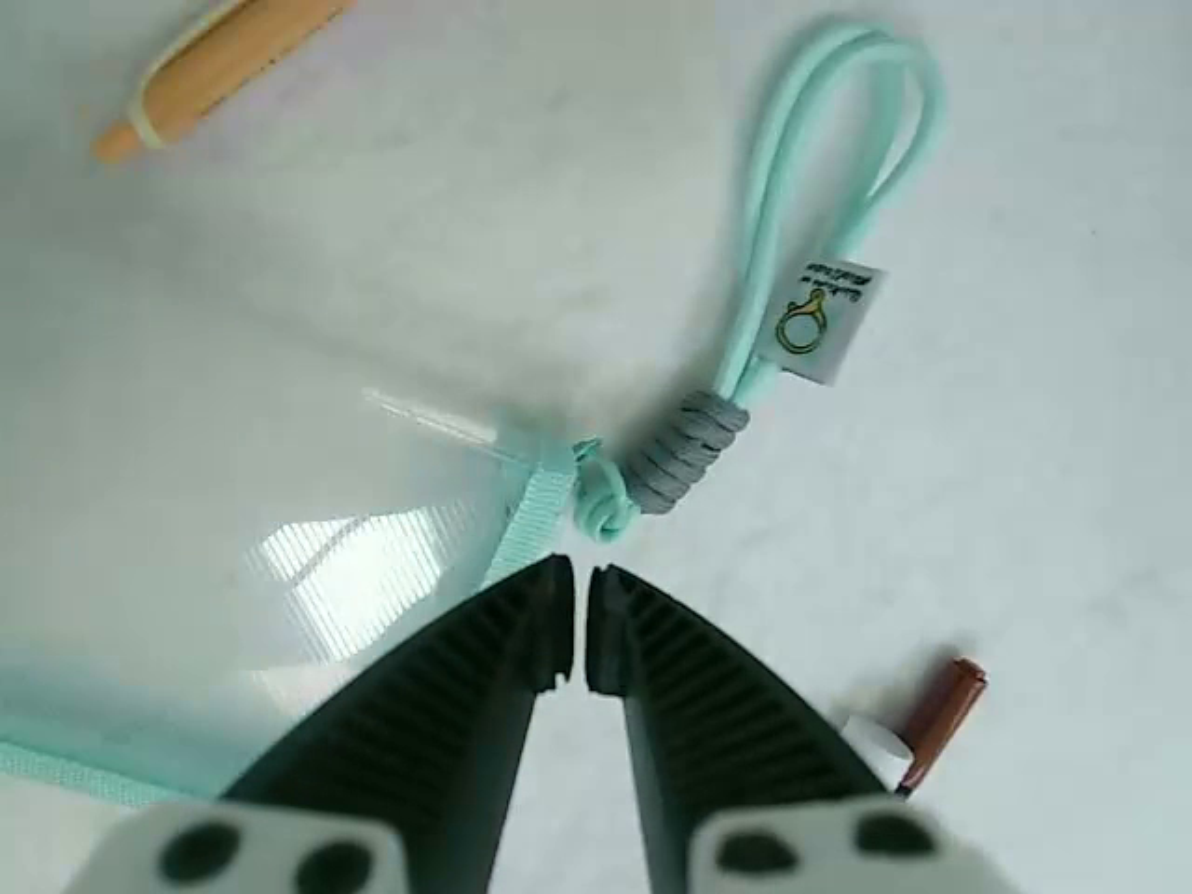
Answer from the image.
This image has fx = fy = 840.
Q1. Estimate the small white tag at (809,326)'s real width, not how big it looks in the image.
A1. 0.9 inches or so.

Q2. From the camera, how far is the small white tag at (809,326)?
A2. It's about 8.4 inches away.

